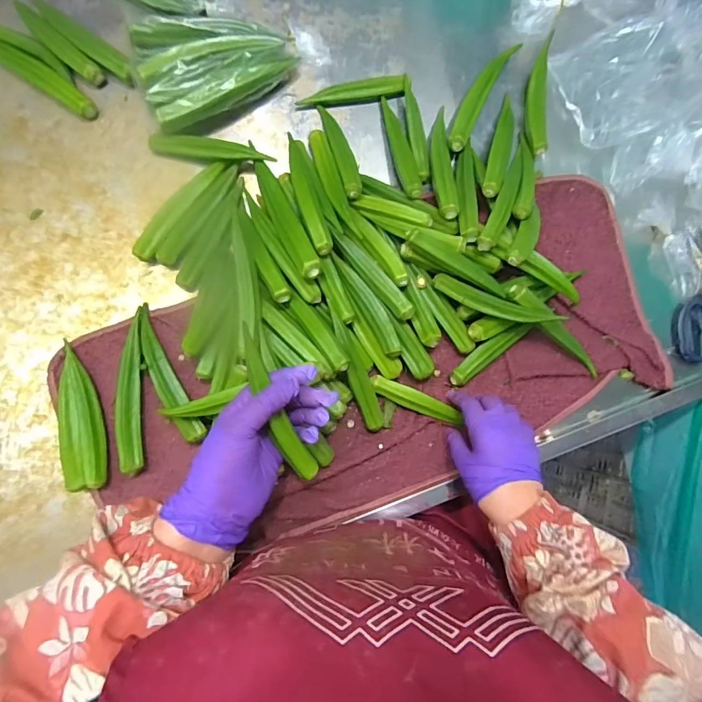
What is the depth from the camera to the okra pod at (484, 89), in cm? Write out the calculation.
Opposite edges: (515, 44), (455, 152)
True span across the line of sight: about 14.8 cm
Span in pixels = sqrt((515 - 455)^2 + (152 - 44)^2) = 124 px
Focal length: about 420 px
Depth = focal length * true span / span in pixels = 420 * 14.8 / 124 = 50.1 cm
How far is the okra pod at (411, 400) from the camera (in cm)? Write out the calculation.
Opposite edges: (370, 381), (461, 420)
True span across the line of sight: about 10.5 cm
Span in pixels = sqrt((461 - 370)^2 + (420 - 381)^2) = 99 px
Depth = focal length * true span / span in pixels = 420 * 10.5 / 99 = 44.5 cm
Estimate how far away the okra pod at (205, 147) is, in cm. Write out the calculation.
Opposite edges: (149, 143), (273, 157)
True span across the line of sight: about 13.7 cm
Span in pixels = sqrt((273 - 149)^2 + (157 - 143)^2) = 125 px
Depth = focal length * true span / span in pixels = 420 * 13.7 / 125 = 46.0 cm
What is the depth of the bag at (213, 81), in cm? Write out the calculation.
Opposite edges: (134, 66), (297, 66)
True span across the line of sight: about 18.1 cm
Span in pixels = 297 - 134 = 163 px
Depth = focal length * true span / span in pixels = 420 * 18.1 / 163 = 46.6 cm
